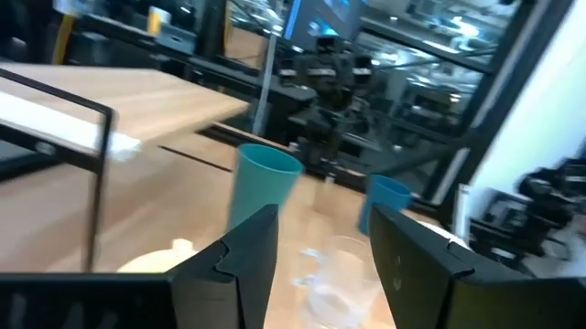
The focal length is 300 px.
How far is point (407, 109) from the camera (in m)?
3.281
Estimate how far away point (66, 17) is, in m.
1.964
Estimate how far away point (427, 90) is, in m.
3.182
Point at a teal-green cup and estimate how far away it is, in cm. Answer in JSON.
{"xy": [267, 173], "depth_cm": 35.0}
